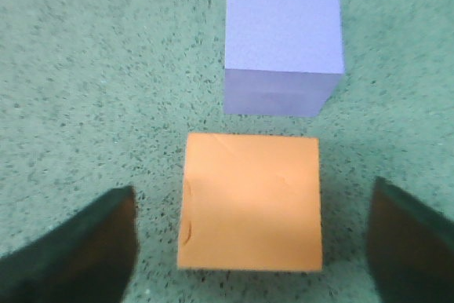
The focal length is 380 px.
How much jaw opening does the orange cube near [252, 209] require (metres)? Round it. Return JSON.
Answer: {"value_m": 0.06}
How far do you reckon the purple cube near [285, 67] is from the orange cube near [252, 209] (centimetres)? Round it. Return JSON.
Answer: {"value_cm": 7}
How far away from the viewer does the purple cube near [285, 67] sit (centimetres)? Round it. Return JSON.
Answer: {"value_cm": 19}
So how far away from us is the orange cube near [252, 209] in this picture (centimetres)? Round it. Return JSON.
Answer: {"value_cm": 17}
